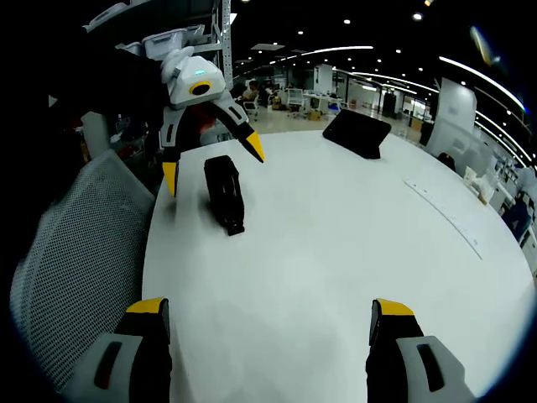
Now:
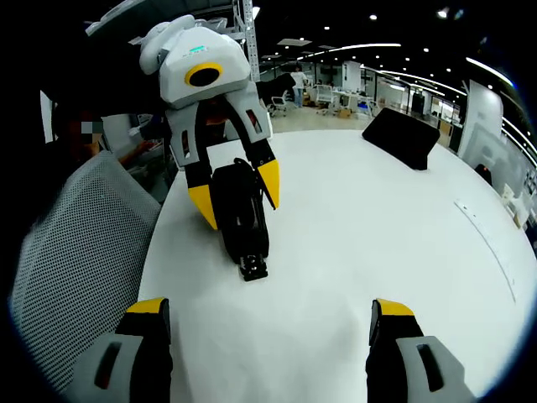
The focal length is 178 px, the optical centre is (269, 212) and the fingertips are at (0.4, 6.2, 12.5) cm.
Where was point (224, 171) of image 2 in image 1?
[213, 162]
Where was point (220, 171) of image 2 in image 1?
[209, 161]
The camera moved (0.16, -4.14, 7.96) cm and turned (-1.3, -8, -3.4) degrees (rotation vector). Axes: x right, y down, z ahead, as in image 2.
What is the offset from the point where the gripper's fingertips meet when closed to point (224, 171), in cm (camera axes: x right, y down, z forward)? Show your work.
Same point in image 1: (213, 162)
Lens distortion: too large to triangulate
Depth by eye ≈ 17.1 cm
Right of the camera ≈ -4.6 cm
Down from the camera ≈ -4.1 cm
From the fingertips = (right, down, depth) - fingertips = (-4.6, -4.1, 17.1) - (0.4, 6.2, 12.5) = (-5.0, -10.3, 4.6) cm
Between the fingers? no
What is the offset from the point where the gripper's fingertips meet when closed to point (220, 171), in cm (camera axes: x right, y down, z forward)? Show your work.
Same point in image 1: (209, 161)
Lens distortion: too large to triangulate
Depth by eye ≈ 17.2 cm
Right of the camera ≈ -5.0 cm
Down from the camera ≈ -4.2 cm
From the fingertips = (right, down, depth) - fingertips = (-5.0, -4.2, 17.2) - (0.4, 6.2, 12.5) = (-5.4, -10.4, 4.7) cm
Between the fingers? no
